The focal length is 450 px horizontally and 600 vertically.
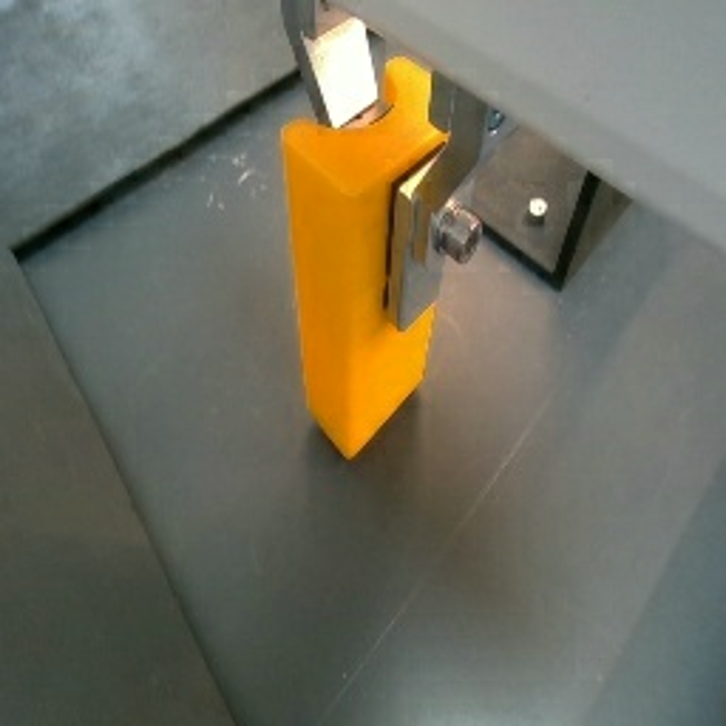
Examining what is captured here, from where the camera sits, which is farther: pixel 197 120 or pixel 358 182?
pixel 197 120

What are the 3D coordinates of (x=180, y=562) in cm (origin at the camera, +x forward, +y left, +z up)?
(17.4, 6.9, -5.8)

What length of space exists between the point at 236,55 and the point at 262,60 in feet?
0.060

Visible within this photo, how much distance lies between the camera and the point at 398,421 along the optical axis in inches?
7.91

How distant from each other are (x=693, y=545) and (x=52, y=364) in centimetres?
27.9

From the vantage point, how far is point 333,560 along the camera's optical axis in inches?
6.82

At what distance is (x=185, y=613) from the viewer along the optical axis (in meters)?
0.166

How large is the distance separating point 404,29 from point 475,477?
14.2 centimetres

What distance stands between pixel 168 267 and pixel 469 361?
0.169 metres

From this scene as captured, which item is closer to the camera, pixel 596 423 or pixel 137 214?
pixel 596 423

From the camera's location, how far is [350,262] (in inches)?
5.04

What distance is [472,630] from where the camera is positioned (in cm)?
16.0

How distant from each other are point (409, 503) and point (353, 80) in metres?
0.120

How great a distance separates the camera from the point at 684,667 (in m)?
0.153

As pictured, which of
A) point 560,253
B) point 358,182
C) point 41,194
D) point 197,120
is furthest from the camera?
point 197,120

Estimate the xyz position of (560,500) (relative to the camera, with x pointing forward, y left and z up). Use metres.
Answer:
(0.182, -0.085, -0.041)

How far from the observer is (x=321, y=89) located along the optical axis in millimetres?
123

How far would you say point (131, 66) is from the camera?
0.909 feet

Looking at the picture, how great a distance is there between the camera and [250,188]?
11.08 inches

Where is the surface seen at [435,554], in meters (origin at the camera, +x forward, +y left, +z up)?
(0.173, -0.032, -0.055)

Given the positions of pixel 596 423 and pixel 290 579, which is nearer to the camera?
pixel 290 579

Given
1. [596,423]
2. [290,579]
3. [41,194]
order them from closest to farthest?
[290,579], [596,423], [41,194]

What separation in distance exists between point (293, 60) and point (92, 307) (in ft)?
0.642
